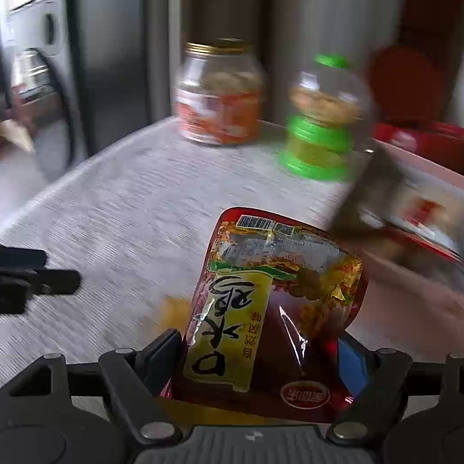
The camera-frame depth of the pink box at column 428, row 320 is 22.4 cm.
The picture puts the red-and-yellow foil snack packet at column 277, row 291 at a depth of 12.6 cm.
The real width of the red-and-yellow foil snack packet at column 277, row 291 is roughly 5.9 cm.
